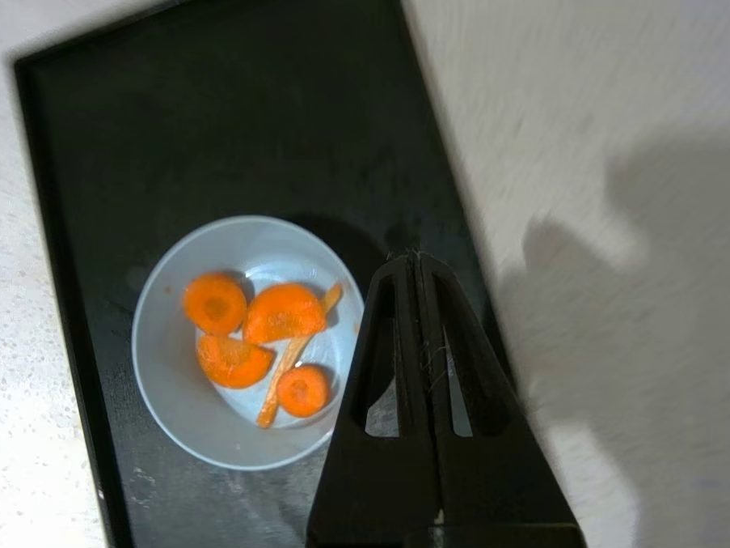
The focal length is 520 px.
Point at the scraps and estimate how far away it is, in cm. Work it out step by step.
Position in the image: (281, 312)
Endpoints: (247, 318), (323, 304)
Span in the image = √((323 − 247)² + (318 − 304)²) = 77 px
Physical span ≈ 4.3 cm
Distance from the camera = focal length × physical span / span in the image = 520 × 4.3 / 77 = 29.0 cm
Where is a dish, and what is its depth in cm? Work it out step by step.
Position in the image: (175, 388)
Endpoints: (212, 464), (272, 217)
Span in the image = √((272 − 212)² + (464 − 217)²) = 254 px
Physical span ≈ 12.7 cm
Distance from the camera = focal length × physical span / span in the image = 520 × 12.7 / 254 = 26.0 cm
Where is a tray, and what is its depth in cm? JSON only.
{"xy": [216, 122], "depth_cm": 31.6}
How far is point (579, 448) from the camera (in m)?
0.271
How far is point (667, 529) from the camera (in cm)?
26.1
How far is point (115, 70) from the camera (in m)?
0.331
